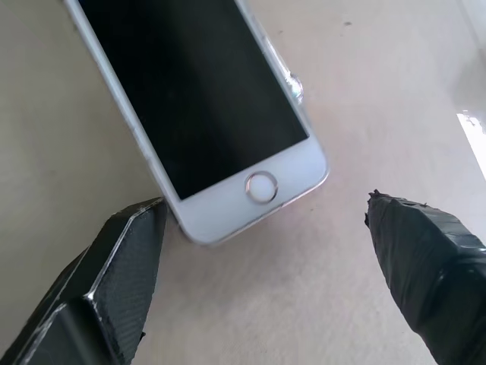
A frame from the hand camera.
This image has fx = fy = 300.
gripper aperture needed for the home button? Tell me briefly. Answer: Looks like 0.011 metres.
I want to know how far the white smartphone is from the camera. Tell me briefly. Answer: Maybe 0.099 metres.
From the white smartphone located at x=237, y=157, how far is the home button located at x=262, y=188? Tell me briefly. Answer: Looks like 0.013 metres.
